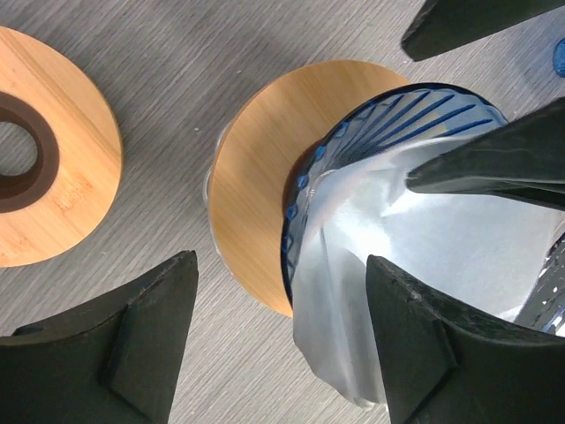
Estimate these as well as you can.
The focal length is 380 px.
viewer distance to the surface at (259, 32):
0.236 meters
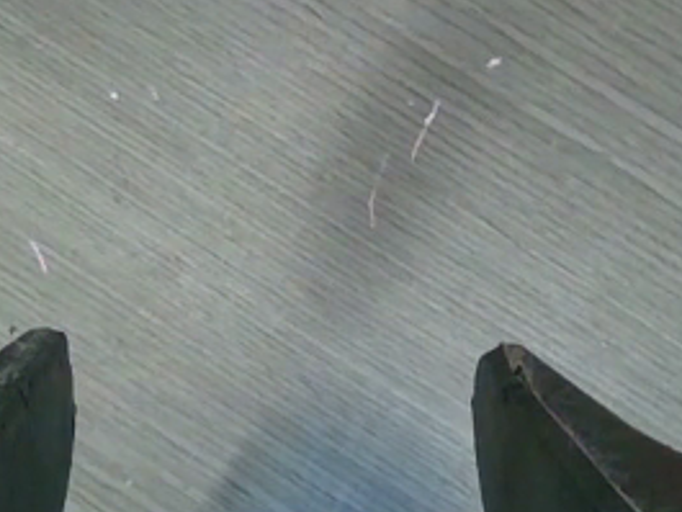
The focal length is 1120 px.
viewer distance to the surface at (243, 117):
0.303 meters
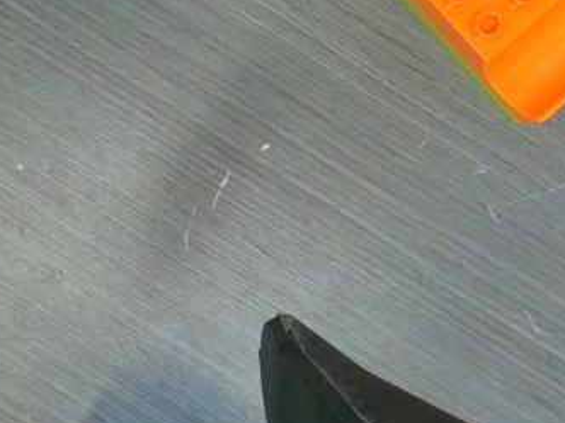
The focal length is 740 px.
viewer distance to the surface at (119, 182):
0.305 meters
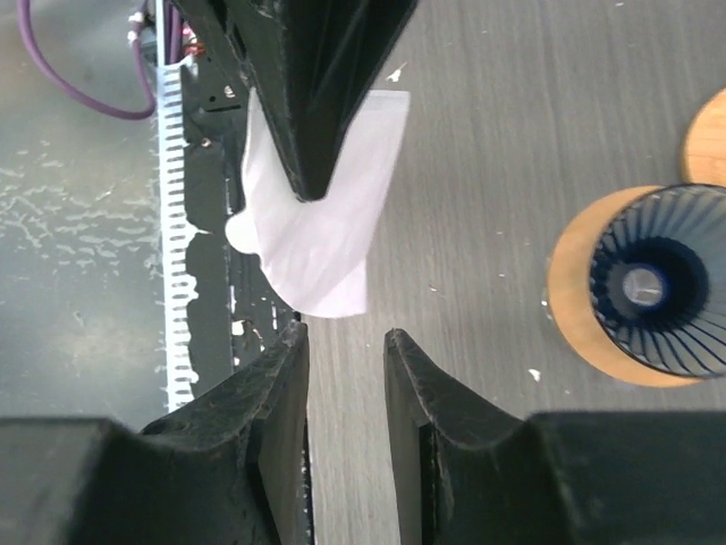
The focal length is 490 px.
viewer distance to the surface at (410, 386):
0.096 meters
